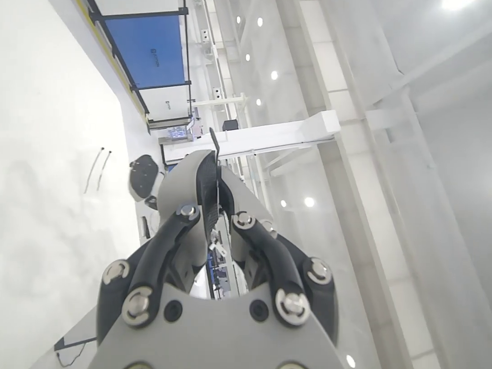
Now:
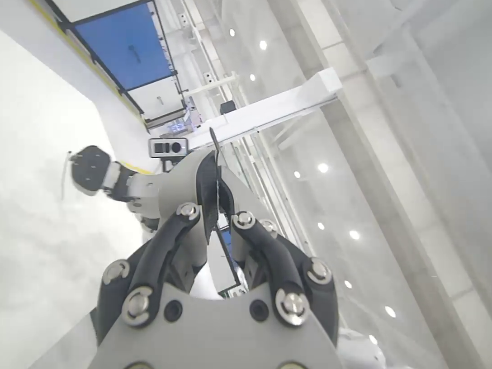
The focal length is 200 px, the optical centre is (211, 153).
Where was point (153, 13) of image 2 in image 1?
[182, 24]
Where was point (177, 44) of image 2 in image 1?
[194, 56]
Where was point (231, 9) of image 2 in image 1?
[251, 37]
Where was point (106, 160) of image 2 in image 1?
[155, 170]
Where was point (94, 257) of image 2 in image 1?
[98, 254]
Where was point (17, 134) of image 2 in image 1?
[60, 123]
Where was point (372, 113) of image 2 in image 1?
[364, 160]
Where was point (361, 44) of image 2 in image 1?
[363, 95]
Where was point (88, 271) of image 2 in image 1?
[93, 268]
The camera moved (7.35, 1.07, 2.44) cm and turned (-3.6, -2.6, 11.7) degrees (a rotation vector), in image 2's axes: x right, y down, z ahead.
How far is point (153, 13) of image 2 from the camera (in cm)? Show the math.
Match in image 1: (182, 24)
Lens distortion: small
Corrected for the turn = (182, 24) rotated by (3.6, 2.6, -11.7) degrees = (162, 15)
Shift in x = 162 - 153 = 9 px, too small to triangulate
Estimated depth ≈ 175.8 cm
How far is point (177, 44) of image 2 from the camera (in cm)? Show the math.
Match in image 1: (194, 56)
Lens distortion: small
Corrected for the turn = (194, 56) rotated by (3.6, 2.6, -11.7) degrees = (182, 45)
Shift in x = 182 - 177 = 5 px, too small to triangulate
Estimated depth ≈ 464.2 cm
